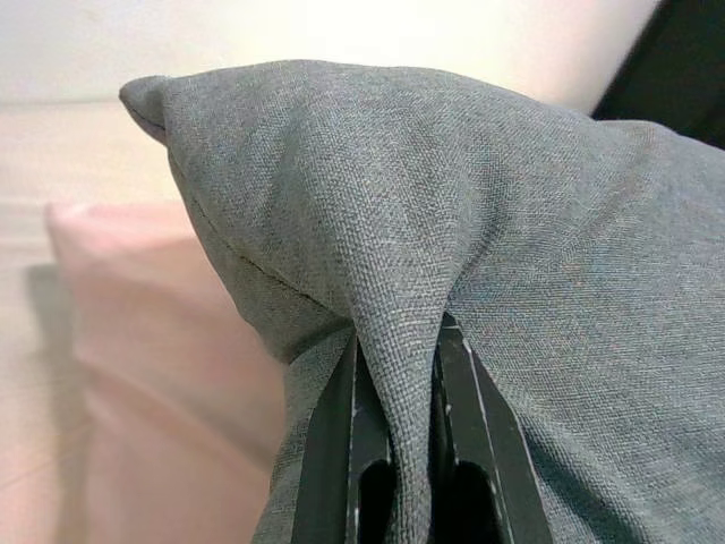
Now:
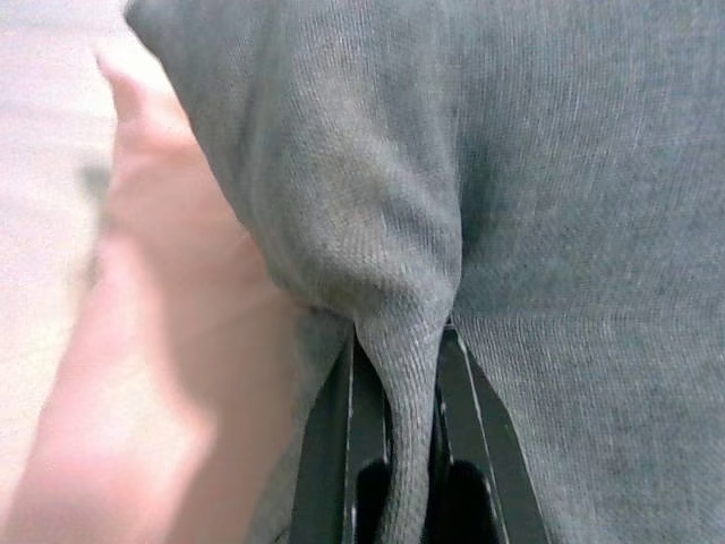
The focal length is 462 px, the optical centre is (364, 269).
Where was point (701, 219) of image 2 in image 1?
out of view
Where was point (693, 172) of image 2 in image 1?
out of view
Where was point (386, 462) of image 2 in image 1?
on the gripper
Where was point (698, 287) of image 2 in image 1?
out of view
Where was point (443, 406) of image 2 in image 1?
on the gripper
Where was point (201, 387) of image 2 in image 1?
hidden
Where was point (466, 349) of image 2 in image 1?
on the gripper
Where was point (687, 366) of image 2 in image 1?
out of view
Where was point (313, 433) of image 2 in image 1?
on the gripper
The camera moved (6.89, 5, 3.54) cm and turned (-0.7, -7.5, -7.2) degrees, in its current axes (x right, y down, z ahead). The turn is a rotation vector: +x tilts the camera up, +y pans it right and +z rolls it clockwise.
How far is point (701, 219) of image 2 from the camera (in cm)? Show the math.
In image 1: out of view, so can't triangulate
Depth ≈ 8.7 cm
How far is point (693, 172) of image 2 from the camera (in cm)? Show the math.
In image 1: out of view, so can't triangulate
Depth ≈ 8.6 cm
